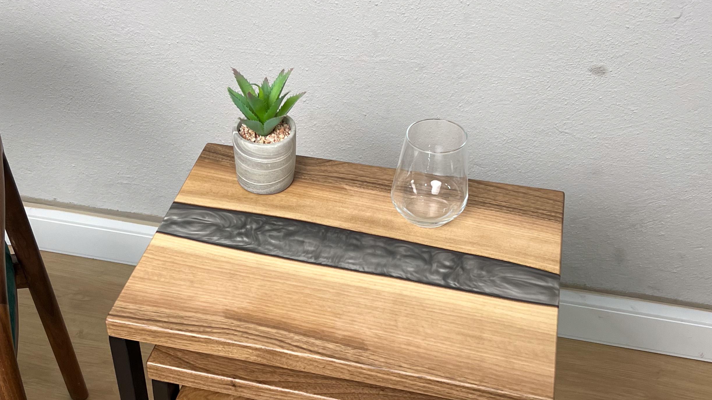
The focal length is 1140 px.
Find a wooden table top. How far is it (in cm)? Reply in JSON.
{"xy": [358, 284], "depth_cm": 116.1}
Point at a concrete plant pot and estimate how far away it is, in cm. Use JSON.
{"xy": [264, 162], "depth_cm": 123.0}
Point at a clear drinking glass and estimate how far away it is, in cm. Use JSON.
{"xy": [432, 172], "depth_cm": 118.7}
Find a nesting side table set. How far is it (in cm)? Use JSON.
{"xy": [343, 374], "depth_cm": 108.3}
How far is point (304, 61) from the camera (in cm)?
155.0
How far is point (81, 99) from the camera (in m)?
1.704
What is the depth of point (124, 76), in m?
1.653
